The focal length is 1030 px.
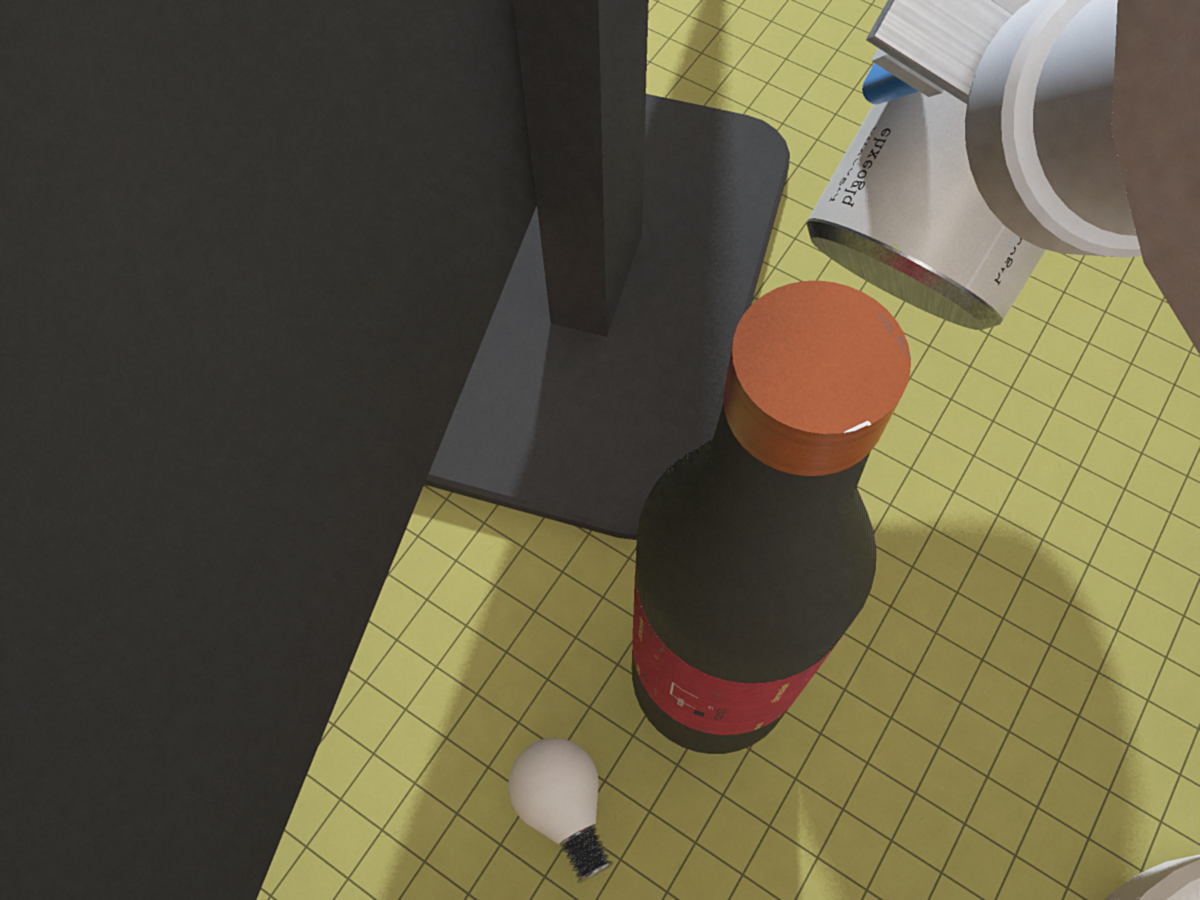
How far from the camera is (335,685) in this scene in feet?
0.960

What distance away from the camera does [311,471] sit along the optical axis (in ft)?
0.782

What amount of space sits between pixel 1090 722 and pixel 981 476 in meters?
0.100

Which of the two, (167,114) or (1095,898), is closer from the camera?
(167,114)

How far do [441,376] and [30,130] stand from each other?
189 mm

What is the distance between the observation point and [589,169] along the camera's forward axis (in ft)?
1.118

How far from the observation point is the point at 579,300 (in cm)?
41.4

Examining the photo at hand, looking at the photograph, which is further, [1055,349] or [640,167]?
[1055,349]

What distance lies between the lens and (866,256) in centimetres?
32.9

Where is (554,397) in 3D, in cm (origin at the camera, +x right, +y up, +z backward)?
(-1.9, 2.2, -42.2)

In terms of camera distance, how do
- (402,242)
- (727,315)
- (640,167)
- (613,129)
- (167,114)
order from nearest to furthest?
1. (167,114)
2. (402,242)
3. (613,129)
4. (640,167)
5. (727,315)

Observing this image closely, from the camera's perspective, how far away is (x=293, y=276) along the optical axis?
0.674 ft

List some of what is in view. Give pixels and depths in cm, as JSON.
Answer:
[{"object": "monitor", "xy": [312, 369], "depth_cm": 22.5}]

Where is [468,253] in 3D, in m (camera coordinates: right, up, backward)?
(-0.040, 0.059, -0.310)

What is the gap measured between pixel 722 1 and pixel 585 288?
8.68 inches

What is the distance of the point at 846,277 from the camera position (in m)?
0.456

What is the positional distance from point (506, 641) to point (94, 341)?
0.257 m

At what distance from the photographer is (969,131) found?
0.274m
